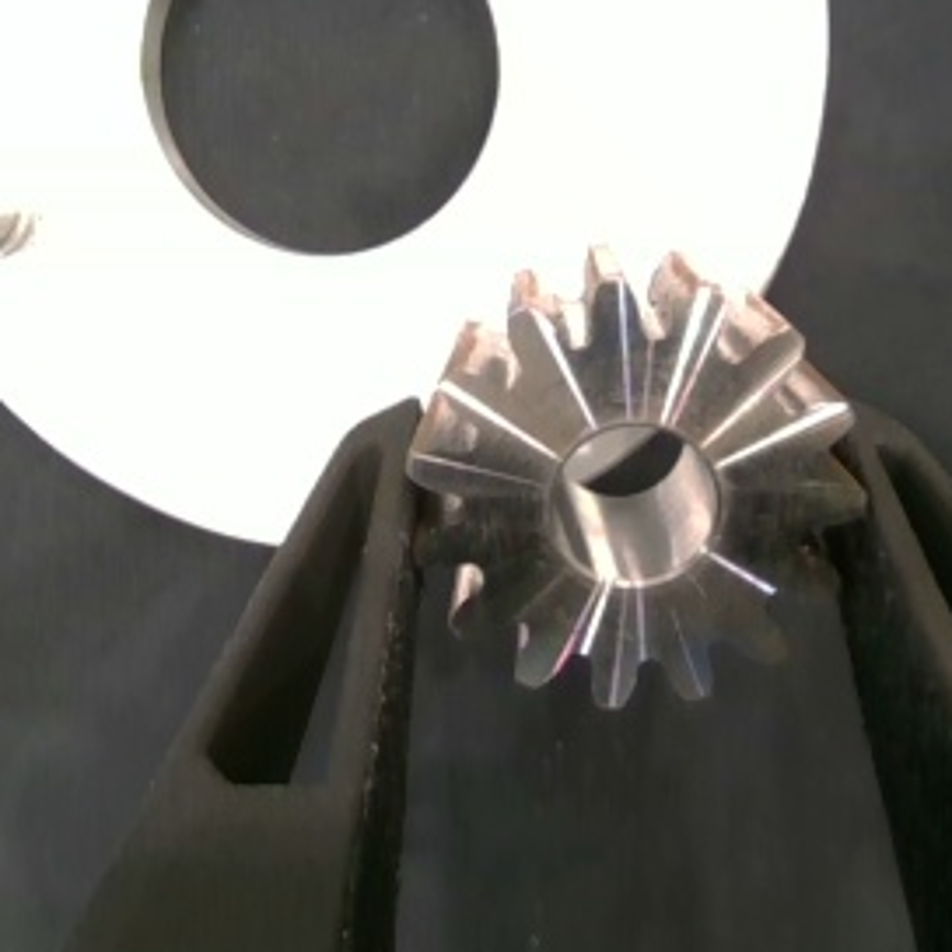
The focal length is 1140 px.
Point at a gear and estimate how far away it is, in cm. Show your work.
Location: (631, 421)
Edge pixels: (519, 682), (733, 292)
Size in pixels = sqrt((733 - 519)^2 + (682 - 292)^2) = 445 px
Physical size: about 4.2 cm
Distance from the camera = focal length * physical size / size in pixels = 1140 * 4.2 / 445 = 10.8 cm
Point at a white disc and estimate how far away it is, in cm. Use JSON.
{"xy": [190, 348], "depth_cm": 17.0}
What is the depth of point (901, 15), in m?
0.158
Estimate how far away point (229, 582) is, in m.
0.185
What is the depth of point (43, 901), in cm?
20.1
